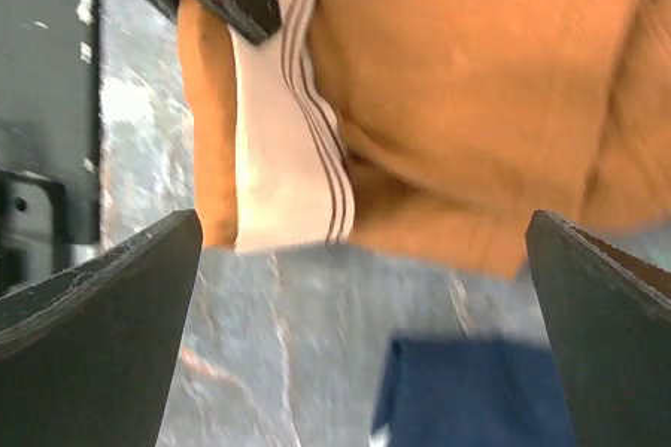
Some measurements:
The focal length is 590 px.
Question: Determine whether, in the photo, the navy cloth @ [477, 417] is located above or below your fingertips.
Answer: Below.

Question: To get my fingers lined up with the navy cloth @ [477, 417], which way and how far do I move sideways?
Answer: Right: 37 mm.

